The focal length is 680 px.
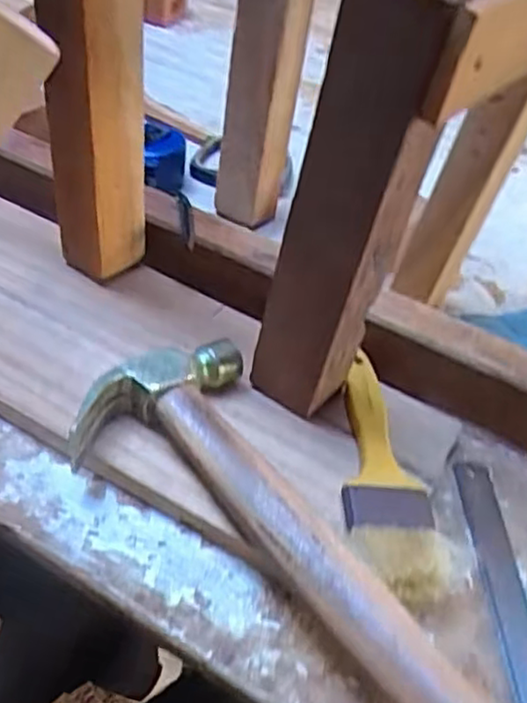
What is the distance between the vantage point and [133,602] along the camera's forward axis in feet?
1.056

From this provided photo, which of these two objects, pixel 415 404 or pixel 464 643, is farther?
pixel 415 404

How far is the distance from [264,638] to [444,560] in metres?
0.098

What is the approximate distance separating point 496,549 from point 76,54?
0.354 meters

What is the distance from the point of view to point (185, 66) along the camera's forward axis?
83.8 centimetres

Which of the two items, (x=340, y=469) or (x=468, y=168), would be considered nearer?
(x=340, y=469)

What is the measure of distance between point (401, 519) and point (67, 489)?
0.602 feet

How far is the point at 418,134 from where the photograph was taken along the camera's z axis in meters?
0.302

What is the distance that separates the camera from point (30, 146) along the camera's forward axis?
21.84 inches

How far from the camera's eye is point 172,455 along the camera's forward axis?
1.235 ft

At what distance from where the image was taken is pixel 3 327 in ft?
1.456

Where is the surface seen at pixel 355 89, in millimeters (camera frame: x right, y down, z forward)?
(38, -109, 332)

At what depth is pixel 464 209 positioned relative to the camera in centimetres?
48.3

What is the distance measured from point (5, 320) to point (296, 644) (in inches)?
11.07

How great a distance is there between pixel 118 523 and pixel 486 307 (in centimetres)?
34.0

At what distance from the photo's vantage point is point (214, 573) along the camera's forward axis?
342mm

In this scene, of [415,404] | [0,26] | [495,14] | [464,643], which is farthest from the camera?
[415,404]

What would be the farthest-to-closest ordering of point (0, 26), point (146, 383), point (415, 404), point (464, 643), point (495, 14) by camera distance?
1. point (415, 404)
2. point (146, 383)
3. point (464, 643)
4. point (495, 14)
5. point (0, 26)

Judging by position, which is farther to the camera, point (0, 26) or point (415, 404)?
point (415, 404)

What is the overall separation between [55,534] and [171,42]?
2.269ft

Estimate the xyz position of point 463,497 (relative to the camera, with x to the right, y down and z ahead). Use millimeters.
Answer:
(116, 90, 408)

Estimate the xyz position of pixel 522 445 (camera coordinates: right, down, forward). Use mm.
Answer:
(159, 63, 441)

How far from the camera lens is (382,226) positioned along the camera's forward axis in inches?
13.02
